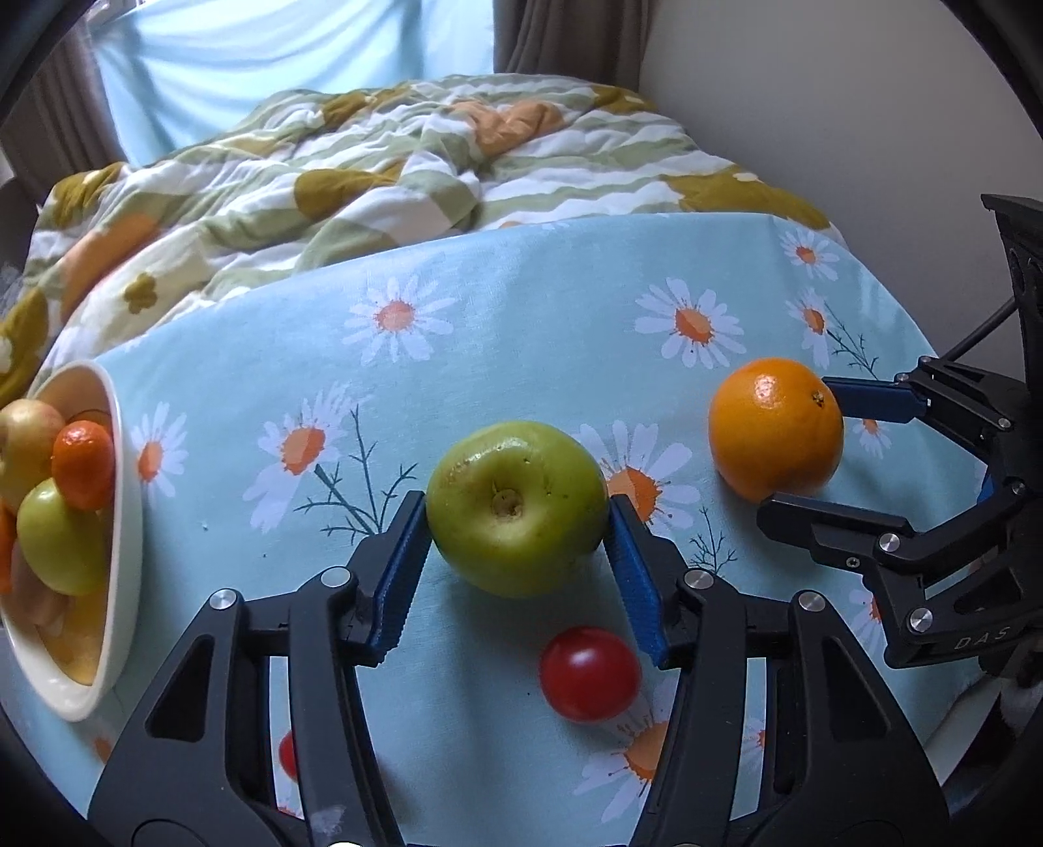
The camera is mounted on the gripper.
Which direction, left or right as seen in the image, should the large orange @ x=776, y=421 be nudged to get it farther from the green apple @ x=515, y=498?

Right.

If the wrist camera were aimed at the large orange @ x=776, y=421, which way should it pan to aim at the green apple, left or right?

Left.

